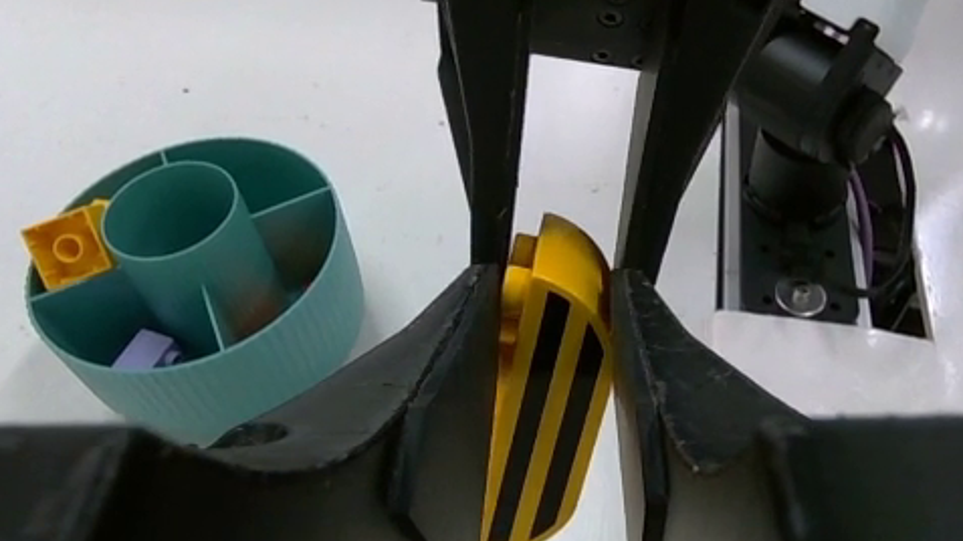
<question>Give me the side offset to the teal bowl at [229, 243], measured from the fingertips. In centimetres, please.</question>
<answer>left by 15.8cm</answer>
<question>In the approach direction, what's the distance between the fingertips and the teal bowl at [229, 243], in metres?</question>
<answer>0.133m</answer>
